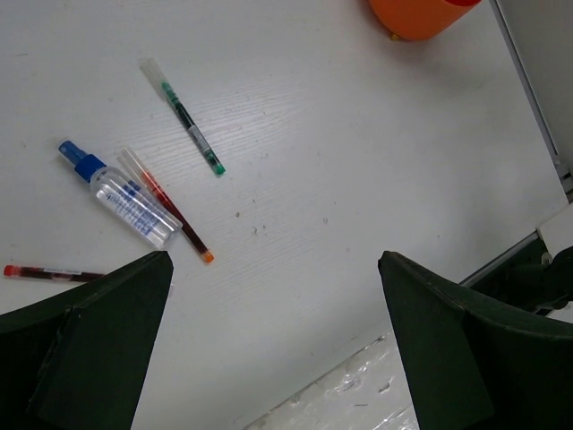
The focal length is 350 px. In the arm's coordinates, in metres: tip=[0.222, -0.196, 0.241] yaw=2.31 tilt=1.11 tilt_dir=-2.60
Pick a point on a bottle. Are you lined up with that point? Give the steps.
Bottle: pixel (114, 190)
Going straight down, the gripper lands at: (201, 273)
Gap right in the image ≈ -0.085 m
Gap up in the image ≈ 0.075 m
Image right, in the arm's axes = (cos(yaw), sin(yaw)) = (cos(2.31), sin(2.31)) = (-0.674, 0.739)
Image up, in the arm's axes = (-sin(yaw), cos(yaw)) = (-0.739, -0.674)
Move = gap right · image right + gap up · image up = -0.085 · (-0.674, 0.739) + 0.075 · (-0.739, -0.674) = (0.002, -0.113) m
Target = tip + move = (0.222, -0.196) + (0.002, -0.113) = (0.224, -0.309) m
Distance to move = √(0.002² + (-0.113)²) = 0.113 m
Lined up (within 0.02 m)? 0.113 ≥ 0.02, so no
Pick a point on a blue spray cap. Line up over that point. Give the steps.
Blue spray cap: pixel (86, 163)
Going straight down, the gripper lands at: (201, 273)
Gap right in the image ≈ -0.109 m
Gap up in the image ≈ 0.096 m
Image right, in the arm's axes = (cos(yaw), sin(yaw)) = (cos(2.31), sin(2.31)) = (-0.674, 0.739)
Image up, in the arm's axes = (-sin(yaw), cos(yaw)) = (-0.739, -0.674)
Move = gap right · image right + gap up · image up = -0.109 · (-0.674, 0.739) + 0.096 · (-0.739, -0.674) = (0.003, -0.145) m
Target = tip + move = (0.222, -0.196) + (0.003, -0.145) = (0.225, -0.341) m
Distance to move = √(0.003² + (-0.145)²) = 0.145 m
Lined up already (within 0.02 m)? 0.145 ≥ 0.02, so no
